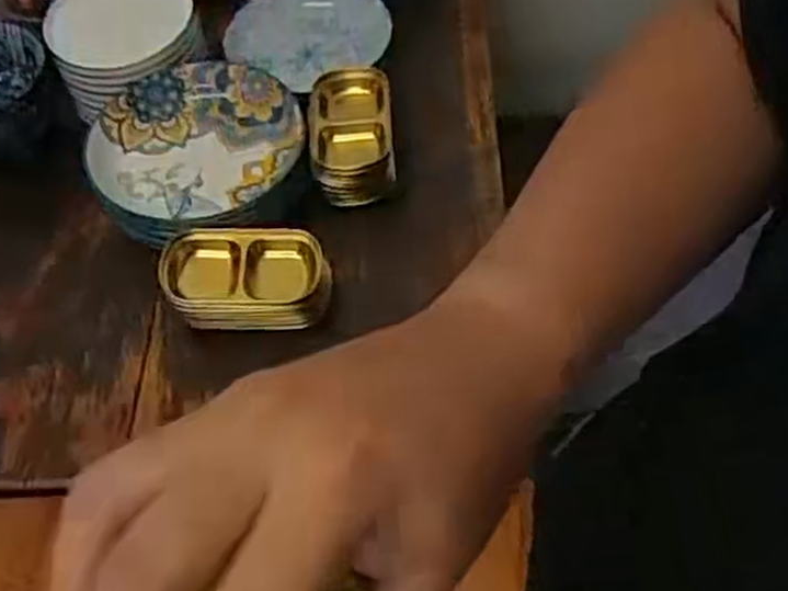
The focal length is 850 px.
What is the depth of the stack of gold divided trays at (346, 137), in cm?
93.3
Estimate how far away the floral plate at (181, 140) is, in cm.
92.6
